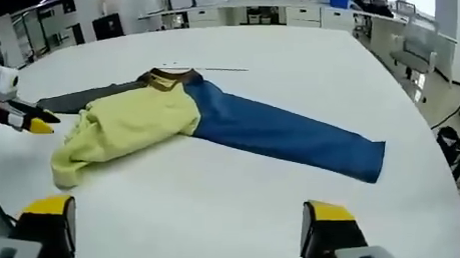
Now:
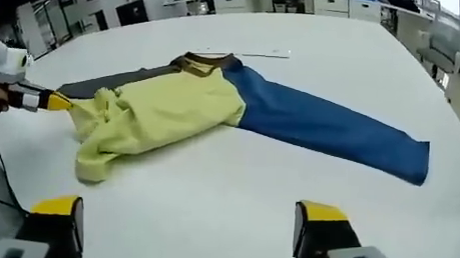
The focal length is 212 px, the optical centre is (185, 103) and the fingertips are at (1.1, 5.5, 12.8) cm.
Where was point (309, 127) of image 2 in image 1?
[261, 134]
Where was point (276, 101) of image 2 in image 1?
[230, 112]
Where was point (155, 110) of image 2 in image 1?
[120, 123]
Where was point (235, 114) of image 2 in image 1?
[190, 125]
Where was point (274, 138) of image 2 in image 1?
[225, 145]
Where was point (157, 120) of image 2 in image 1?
[121, 132]
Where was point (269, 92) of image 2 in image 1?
[224, 104]
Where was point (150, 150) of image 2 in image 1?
[114, 158]
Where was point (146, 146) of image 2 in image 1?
[111, 155]
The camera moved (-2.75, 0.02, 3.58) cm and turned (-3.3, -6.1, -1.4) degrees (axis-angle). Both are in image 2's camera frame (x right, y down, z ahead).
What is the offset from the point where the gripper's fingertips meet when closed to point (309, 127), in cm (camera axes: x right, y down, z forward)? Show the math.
In image 1: (261, 134)
Lens distortion: too large to triangulate
Depth by eye ≈ 26.0 cm
Right of the camera ≈ 17.4 cm
Down from the camera ≈ 3.3 cm
From the fingertips = (right, down, depth) - fingertips = (17.4, 3.3, 26.0) - (1.1, 5.5, 12.8) = (16.3, -2.2, 13.2) cm
Would the fingertips close on that exact spot? no
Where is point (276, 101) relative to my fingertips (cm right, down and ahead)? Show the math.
In image 1: (230, 112)
Lens distortion: too large to triangulate
Depth by eye ≈ 32.4 cm
Right of the camera ≈ 14.8 cm
Down from the camera ≈ -0.4 cm
From the fingertips = (right, down, depth) - fingertips = (14.8, -0.4, 32.4) - (1.1, 5.5, 12.8) = (13.7, -5.9, 19.6) cm
Would the fingertips close on that exact spot? no
